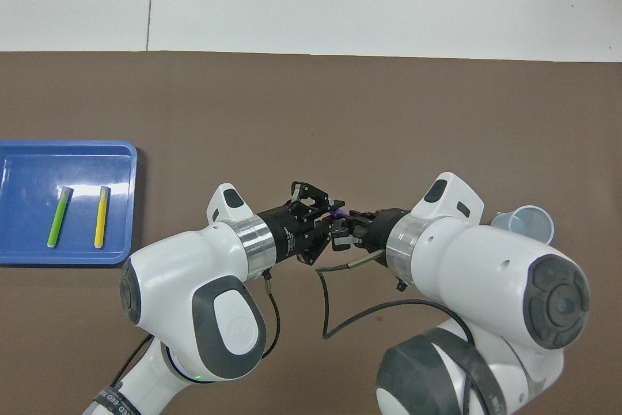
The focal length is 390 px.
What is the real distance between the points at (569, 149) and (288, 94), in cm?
66.0
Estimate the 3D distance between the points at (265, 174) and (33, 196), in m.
0.516
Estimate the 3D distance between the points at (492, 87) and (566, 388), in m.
0.680
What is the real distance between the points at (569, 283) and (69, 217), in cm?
91.7
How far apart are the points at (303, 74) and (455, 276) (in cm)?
71.5
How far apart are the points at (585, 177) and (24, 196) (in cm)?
126.1
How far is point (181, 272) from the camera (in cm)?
42.7
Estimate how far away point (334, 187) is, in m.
0.891
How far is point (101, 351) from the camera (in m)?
0.821
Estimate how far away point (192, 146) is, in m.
0.898
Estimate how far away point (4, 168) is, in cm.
88.7
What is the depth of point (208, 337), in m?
0.418
